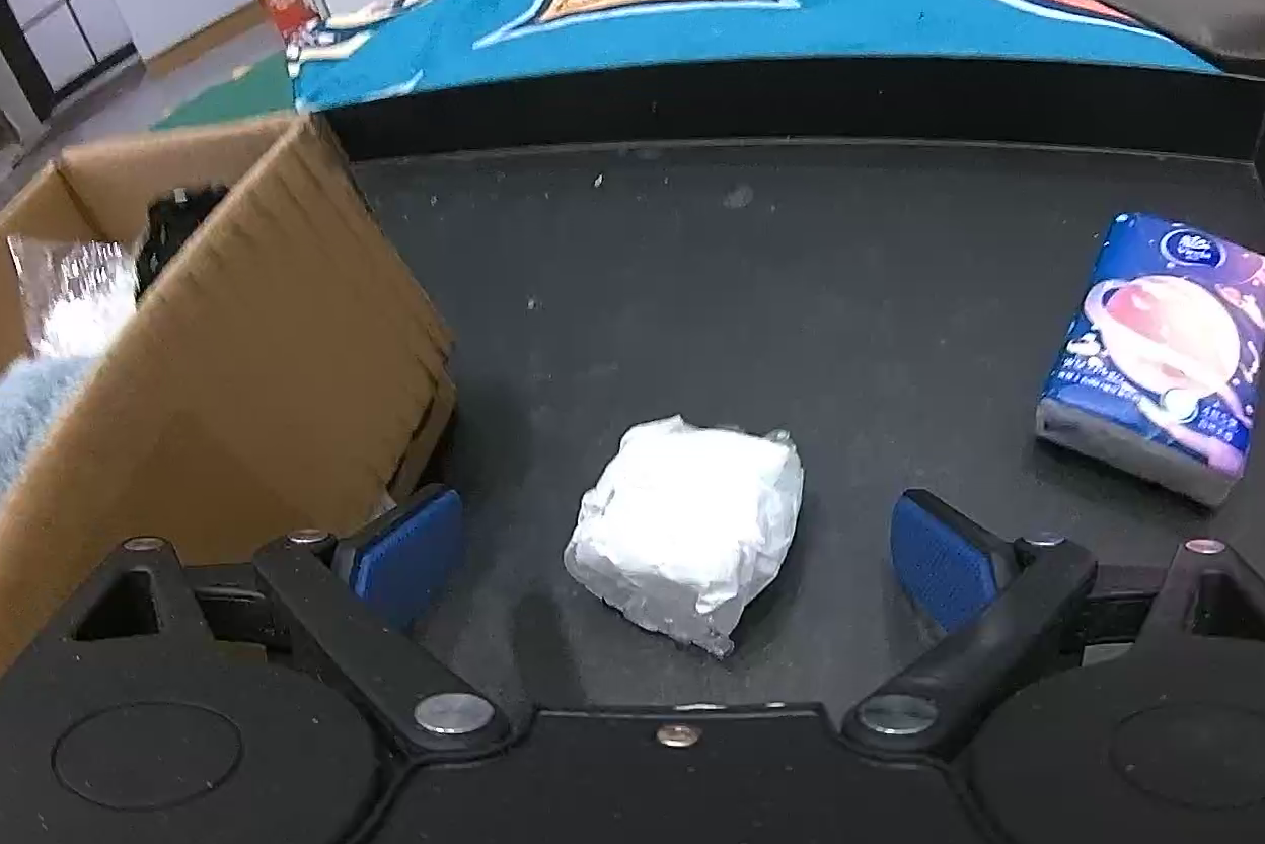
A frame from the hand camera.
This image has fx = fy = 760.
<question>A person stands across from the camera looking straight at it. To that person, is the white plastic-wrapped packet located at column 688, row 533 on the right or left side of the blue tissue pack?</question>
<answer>right</answer>
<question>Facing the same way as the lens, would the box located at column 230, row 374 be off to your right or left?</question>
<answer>left</answer>
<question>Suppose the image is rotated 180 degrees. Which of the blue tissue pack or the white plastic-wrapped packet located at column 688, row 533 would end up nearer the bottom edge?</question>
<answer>the blue tissue pack</answer>
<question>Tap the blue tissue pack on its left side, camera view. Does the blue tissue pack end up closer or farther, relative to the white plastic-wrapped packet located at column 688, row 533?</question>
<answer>farther</answer>
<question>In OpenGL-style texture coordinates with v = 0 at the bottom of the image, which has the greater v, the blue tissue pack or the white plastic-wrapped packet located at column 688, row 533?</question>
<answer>the blue tissue pack</answer>
